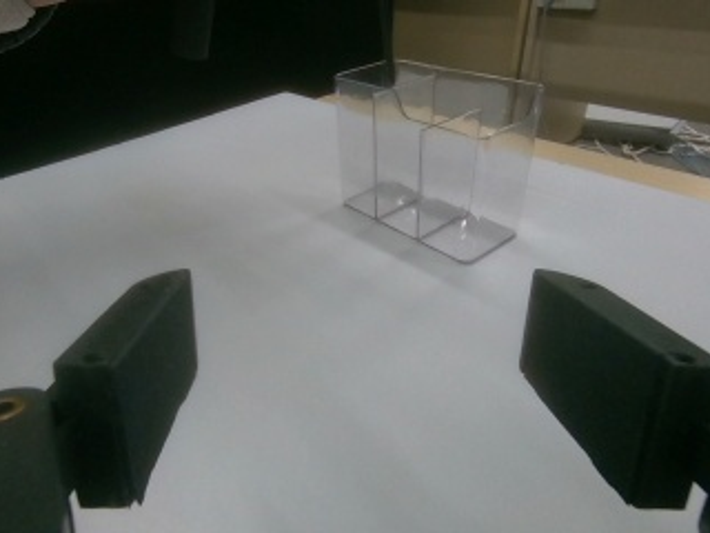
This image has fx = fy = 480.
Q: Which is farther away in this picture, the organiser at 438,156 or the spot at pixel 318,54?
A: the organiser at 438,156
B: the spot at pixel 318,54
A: B
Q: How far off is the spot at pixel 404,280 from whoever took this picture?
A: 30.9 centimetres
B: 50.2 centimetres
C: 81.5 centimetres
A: A
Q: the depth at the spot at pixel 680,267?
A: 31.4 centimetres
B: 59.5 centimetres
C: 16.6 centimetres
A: A
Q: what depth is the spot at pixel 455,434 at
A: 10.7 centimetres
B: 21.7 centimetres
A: B
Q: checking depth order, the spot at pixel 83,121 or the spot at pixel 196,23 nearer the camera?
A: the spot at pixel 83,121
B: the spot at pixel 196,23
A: B
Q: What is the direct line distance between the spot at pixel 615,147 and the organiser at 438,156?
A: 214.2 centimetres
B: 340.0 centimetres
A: A
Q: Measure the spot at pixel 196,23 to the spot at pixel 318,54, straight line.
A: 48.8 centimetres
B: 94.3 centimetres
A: B
